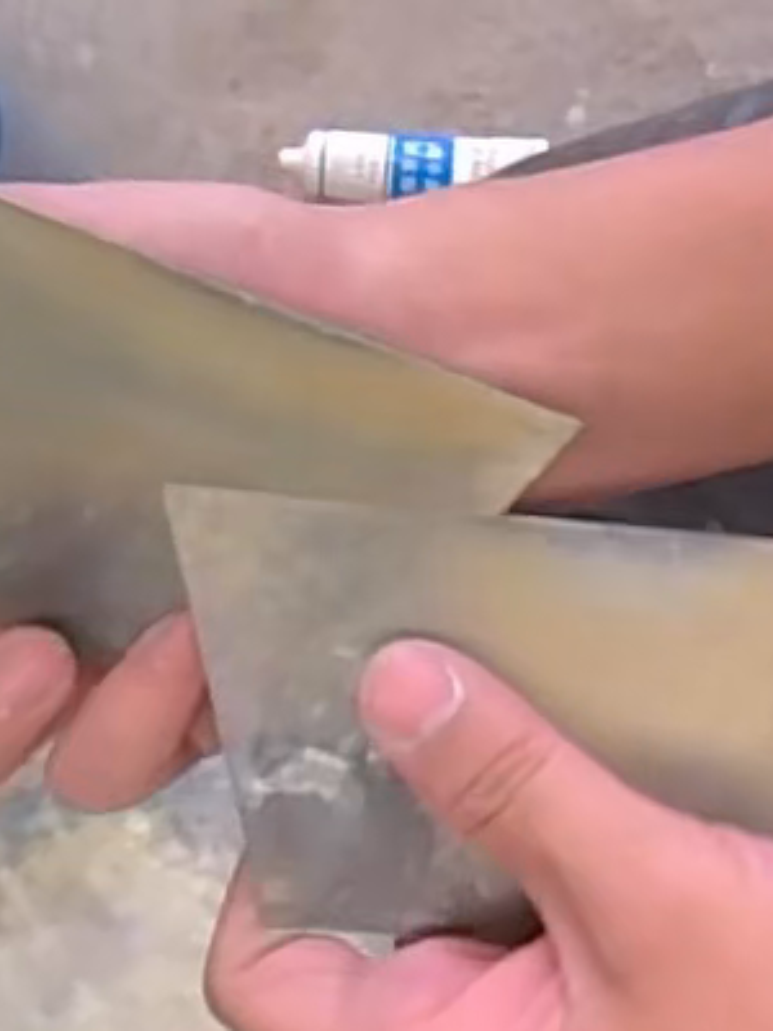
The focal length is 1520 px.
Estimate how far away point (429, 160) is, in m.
0.853
